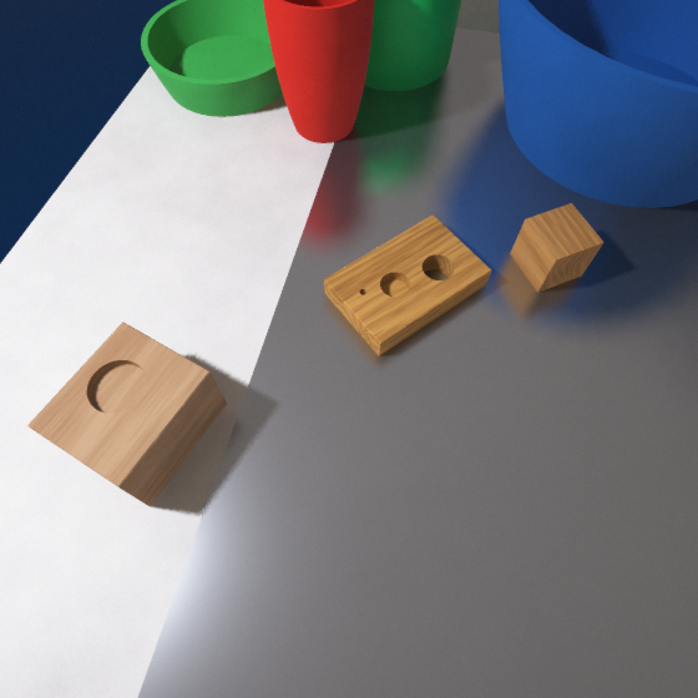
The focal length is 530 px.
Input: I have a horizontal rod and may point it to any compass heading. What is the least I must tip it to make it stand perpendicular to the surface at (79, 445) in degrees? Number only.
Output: 90
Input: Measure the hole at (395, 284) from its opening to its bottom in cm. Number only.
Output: 0.7
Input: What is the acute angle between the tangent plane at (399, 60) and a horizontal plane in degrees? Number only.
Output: 89
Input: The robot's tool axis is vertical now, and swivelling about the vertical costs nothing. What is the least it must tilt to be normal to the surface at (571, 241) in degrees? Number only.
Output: 0
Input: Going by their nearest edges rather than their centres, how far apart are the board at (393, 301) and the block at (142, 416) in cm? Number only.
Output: 8.4
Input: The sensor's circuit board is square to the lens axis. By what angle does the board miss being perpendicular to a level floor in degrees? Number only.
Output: 62
